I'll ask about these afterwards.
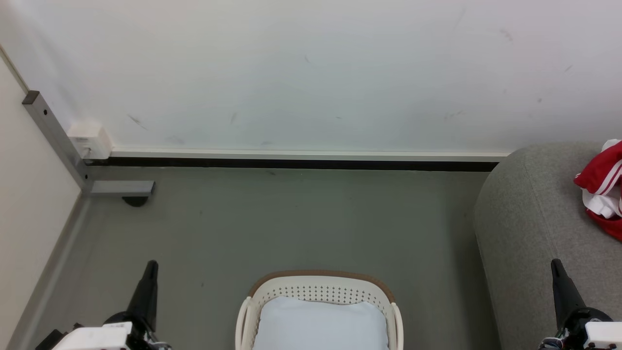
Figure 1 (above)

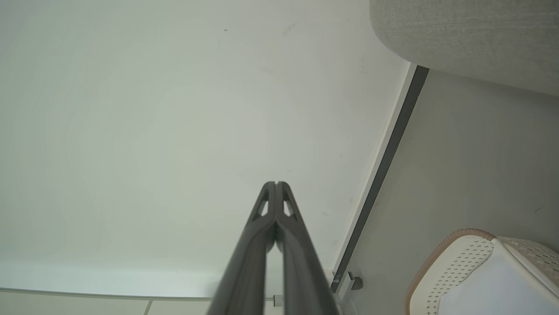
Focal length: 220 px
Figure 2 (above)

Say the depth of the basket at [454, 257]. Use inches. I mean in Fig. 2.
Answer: about 16.0 inches
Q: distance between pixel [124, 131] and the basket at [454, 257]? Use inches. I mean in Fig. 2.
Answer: about 36.3 inches
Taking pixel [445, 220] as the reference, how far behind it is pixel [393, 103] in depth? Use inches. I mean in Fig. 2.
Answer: about 4.9 inches
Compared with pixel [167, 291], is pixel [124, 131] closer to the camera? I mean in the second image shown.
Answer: yes
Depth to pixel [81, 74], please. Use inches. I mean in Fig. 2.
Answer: about 22.3 inches
